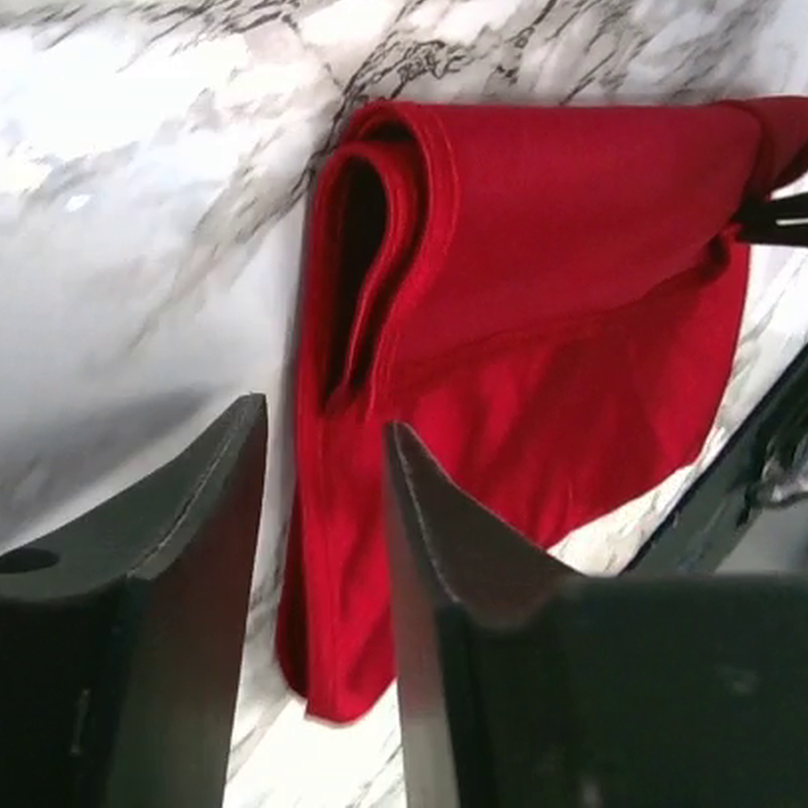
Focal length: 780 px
The gripper tips — how far from the red cloth located at (529, 270) in meters?

0.073

